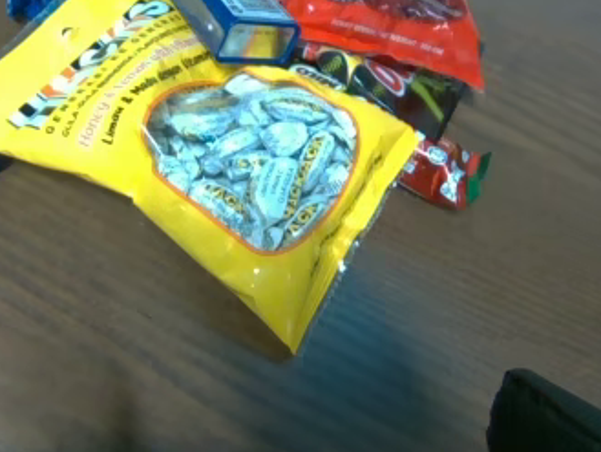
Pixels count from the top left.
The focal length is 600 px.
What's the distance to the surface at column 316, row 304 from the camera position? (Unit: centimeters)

22.1 cm

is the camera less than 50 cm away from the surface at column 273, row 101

yep

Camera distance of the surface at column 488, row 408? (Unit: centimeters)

23.4 cm

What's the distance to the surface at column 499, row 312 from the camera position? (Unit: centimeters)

25.9 cm

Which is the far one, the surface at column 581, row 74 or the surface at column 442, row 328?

the surface at column 581, row 74

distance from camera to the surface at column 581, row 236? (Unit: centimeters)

29.7 cm

